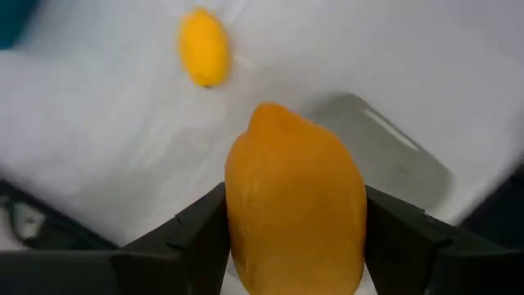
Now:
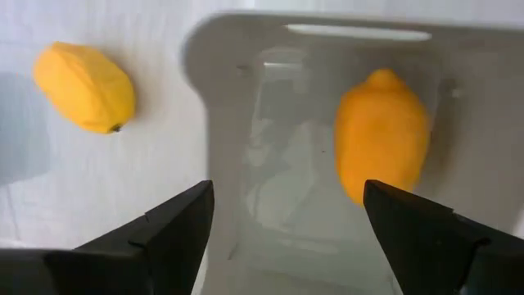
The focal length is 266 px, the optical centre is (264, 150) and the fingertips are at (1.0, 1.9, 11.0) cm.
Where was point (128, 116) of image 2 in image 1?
[220, 80]
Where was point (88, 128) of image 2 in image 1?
[195, 79]
